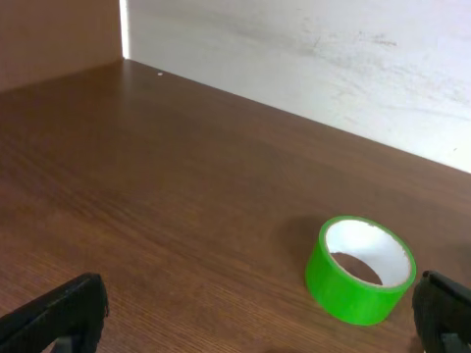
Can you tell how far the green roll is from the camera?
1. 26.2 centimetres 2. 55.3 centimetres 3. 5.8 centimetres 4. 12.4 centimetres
1.
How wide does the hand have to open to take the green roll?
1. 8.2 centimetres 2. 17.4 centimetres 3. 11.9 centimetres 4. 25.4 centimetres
1.
